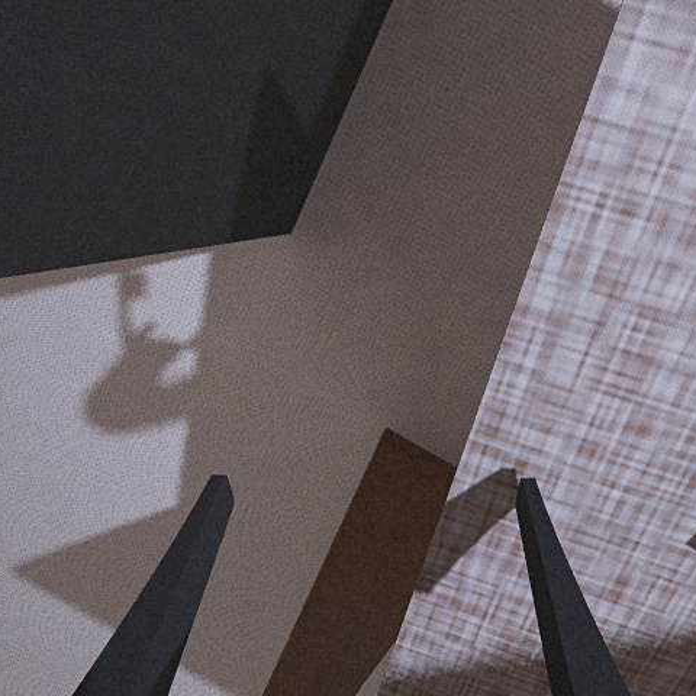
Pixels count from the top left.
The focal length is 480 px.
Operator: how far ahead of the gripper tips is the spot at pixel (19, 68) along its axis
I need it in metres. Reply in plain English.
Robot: Measured along the approach axis, the fingertips are short of the spot at pixel (19, 68) by 0.261 m.
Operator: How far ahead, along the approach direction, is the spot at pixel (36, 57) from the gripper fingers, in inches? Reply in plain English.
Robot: Along the gripper's pointing direction, the spot at pixel (36, 57) lies ahead of the fingertips by 10.7 in.
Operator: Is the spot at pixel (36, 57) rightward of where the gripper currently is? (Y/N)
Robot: N.
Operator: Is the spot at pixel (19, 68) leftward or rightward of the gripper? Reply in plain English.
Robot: The side of the gripper that the spot at pixel (19, 68) is on is the left.
